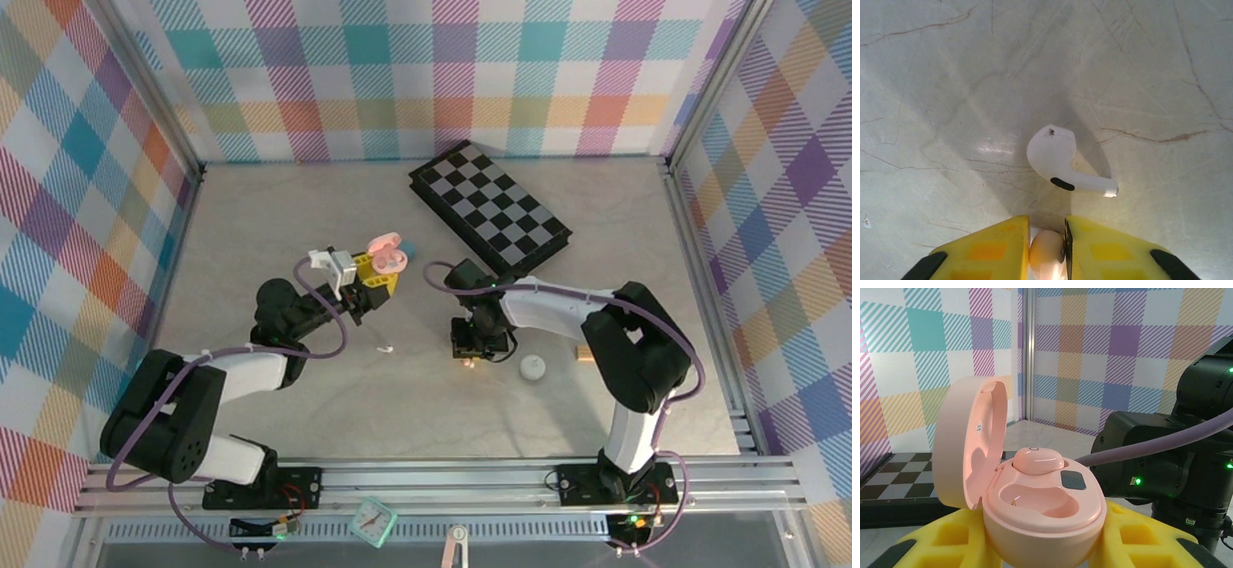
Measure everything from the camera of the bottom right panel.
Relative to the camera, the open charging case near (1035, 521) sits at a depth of 58 millimetres.
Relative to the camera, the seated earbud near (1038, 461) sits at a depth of 88 millimetres.
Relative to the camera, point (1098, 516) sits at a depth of 66 millimetres.
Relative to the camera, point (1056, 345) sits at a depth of 811 millimetres.
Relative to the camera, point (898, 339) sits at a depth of 473 millimetres.
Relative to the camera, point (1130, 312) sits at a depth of 664 millimetres.
